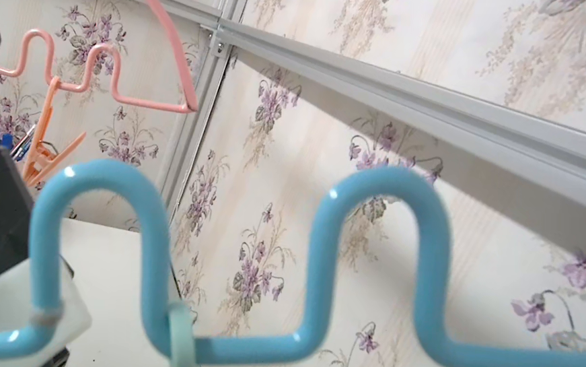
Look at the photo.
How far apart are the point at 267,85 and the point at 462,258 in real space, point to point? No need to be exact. I get 37 cm.
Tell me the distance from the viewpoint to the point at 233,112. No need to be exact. It's about 74 cm away.
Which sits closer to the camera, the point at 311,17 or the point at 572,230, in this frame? The point at 572,230, it seems.
